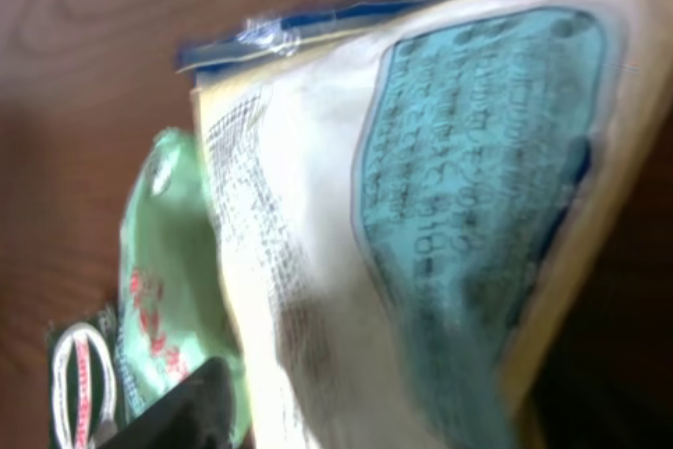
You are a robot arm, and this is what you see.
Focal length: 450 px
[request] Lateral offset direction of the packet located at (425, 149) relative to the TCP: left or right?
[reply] Right.
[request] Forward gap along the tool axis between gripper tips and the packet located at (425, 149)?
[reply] 1.9 centimetres.
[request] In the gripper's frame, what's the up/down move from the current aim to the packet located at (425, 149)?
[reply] Up: 4.6 centimetres.
